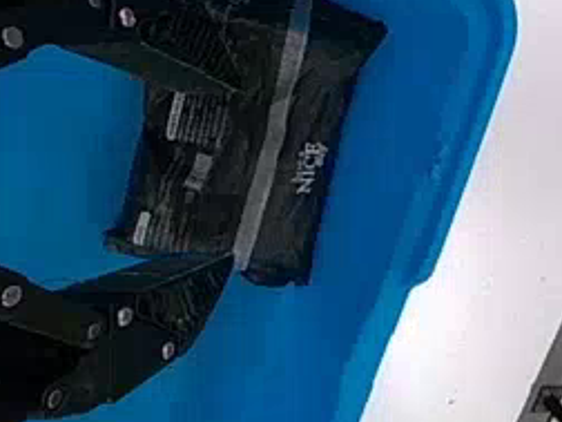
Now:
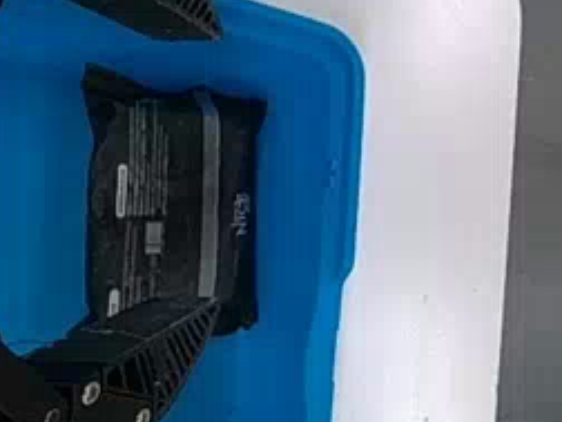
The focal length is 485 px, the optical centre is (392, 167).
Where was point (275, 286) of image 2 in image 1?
[334, 255]
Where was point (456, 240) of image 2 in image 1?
[541, 231]
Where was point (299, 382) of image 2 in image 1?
[337, 374]
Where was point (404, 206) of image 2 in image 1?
[497, 183]
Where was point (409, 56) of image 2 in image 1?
[559, 4]
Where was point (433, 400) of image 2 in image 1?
[465, 384]
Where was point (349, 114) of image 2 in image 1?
[478, 91]
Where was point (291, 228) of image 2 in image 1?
[368, 200]
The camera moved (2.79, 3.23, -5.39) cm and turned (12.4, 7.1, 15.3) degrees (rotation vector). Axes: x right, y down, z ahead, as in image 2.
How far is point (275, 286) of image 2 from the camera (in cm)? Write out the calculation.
In image 1: (334, 255)
Lens distortion: small
With the camera's turn undone = (334, 255) rotated by (-12.4, -7.1, -15.3) degrees = (309, 394)
Parallax in y = 394 - 286 = 108 px
Pixels from centre = 394 - 167 = 227 px
Depth = (focal length * move down - pixels from centre * move ahead) / parallax = (485 * 3.23 - 227 * (-5.39)) / 108 = (1566.55 - (-1223.53)) / 108 = 2790.08 / 108 = 25.8 cm
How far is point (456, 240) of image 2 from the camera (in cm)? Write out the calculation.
In image 1: (541, 231)
Lens distortion: small
With the camera's turn undone = (541, 231) rotated by (-12.4, -7.1, -15.3) degrees = (508, 302)
Parallax in y = 302 - 240 = 62 px
Pixels from centre = 302 - 167 = 135 px
Depth = (focal length * move down - pixels from centre * move ahead) / parallax = (485 * 3.23 - 135 * (-5.39)) / 62 = (1566.55 - (-727.65)) / 62 = 2294.2 / 62 = 37.0 cm
